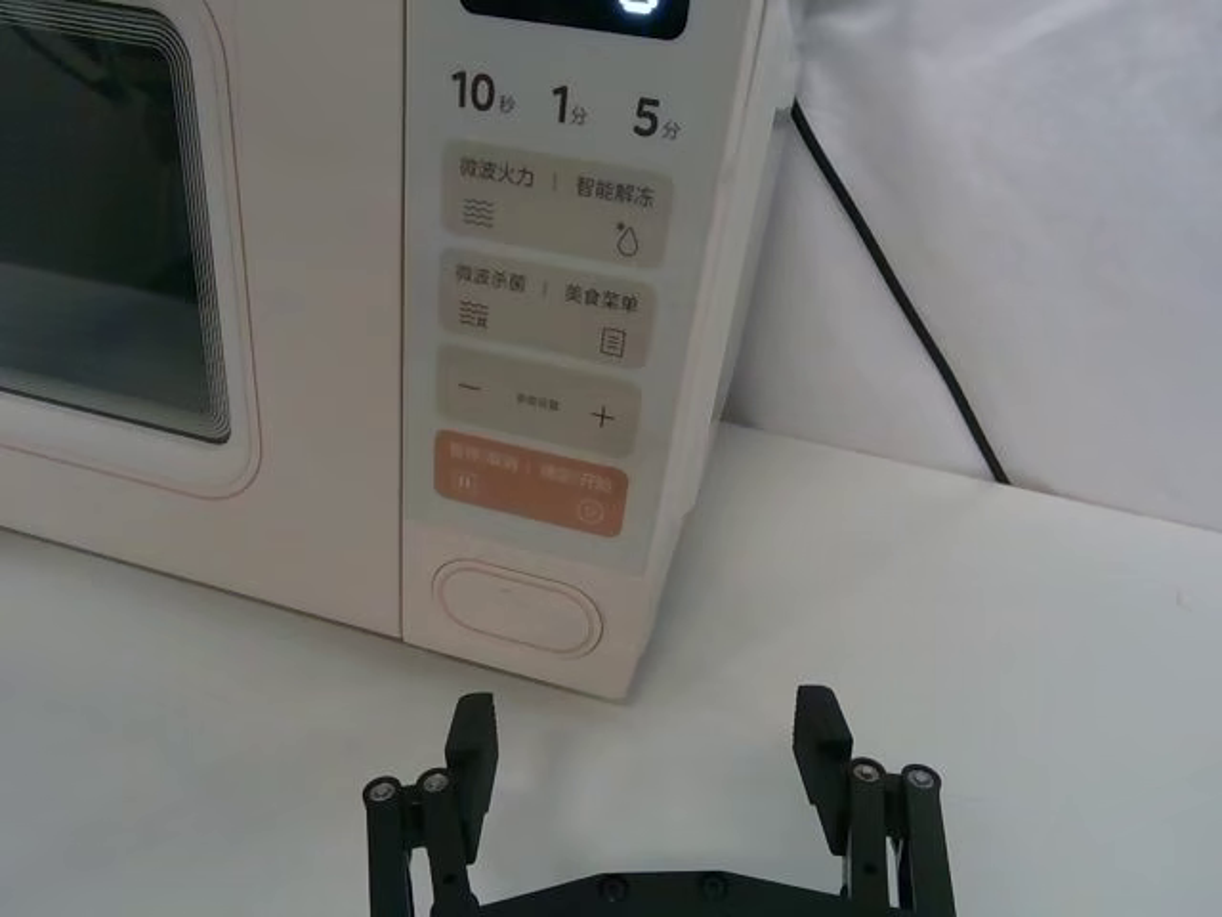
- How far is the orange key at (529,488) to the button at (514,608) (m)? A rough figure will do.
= 0.05
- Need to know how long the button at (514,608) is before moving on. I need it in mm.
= 55
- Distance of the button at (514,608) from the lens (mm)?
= 243
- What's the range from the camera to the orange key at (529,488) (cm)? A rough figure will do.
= 22
